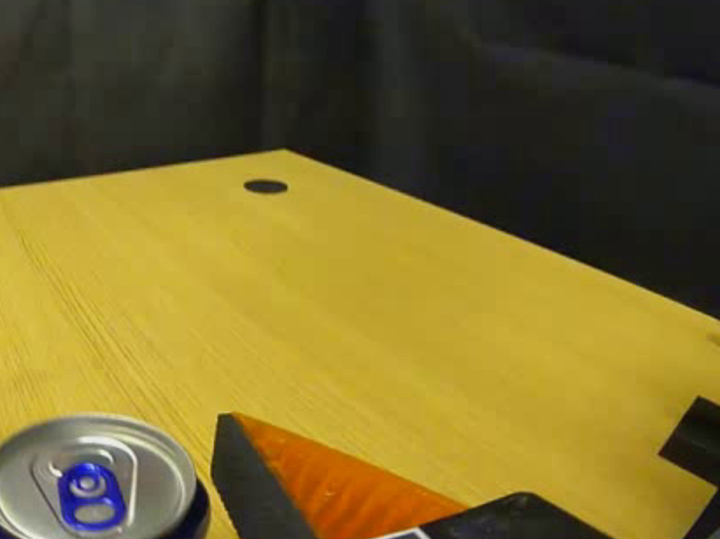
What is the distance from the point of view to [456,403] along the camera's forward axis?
0.342 m

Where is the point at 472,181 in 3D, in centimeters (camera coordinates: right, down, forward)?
(20.0, -15.5, 94.3)

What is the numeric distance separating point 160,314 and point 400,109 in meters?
0.639

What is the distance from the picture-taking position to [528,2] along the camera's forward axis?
0.823 meters

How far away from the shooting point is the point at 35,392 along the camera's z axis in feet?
0.889

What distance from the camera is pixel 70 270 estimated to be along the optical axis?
1.317 ft

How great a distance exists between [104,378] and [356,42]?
728 millimetres

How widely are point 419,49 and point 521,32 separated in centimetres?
19.2

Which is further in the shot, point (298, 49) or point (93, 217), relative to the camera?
point (298, 49)

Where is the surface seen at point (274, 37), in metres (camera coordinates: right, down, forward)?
(-0.104, -0.375, 0.736)

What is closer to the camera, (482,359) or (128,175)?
(482,359)

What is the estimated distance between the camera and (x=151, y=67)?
2.166ft

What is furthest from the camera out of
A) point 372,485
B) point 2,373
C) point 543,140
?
point 543,140

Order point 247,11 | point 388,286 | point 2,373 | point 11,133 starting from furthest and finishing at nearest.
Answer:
point 247,11 → point 11,133 → point 388,286 → point 2,373

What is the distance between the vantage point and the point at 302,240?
51.4cm

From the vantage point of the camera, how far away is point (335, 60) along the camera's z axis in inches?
32.06

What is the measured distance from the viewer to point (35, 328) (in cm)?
32.3

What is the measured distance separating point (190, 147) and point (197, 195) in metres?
0.205

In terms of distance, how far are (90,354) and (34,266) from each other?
138 mm

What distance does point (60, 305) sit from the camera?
0.355m

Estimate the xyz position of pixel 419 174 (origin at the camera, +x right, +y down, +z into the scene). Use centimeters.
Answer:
(10.6, -17.3, 94.0)

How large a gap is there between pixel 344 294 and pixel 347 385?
11.1 centimetres

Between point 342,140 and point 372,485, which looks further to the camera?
point 342,140
